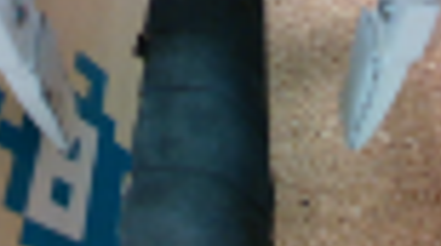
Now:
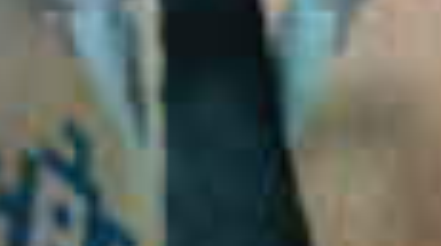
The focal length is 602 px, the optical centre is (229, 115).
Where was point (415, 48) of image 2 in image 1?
out of view
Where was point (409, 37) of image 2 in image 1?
out of view
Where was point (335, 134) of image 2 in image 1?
out of view
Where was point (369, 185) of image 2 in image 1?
out of view
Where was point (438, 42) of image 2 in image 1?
out of view
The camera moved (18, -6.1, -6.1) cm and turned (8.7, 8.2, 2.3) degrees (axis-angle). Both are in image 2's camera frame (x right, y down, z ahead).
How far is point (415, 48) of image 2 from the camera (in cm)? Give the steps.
Same point in image 1: out of view, so can't triangulate
Depth by eye ≈ 30.0 cm
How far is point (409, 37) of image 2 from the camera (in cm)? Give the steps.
Same point in image 1: out of view, so can't triangulate
Depth by eye ≈ 30.4 cm
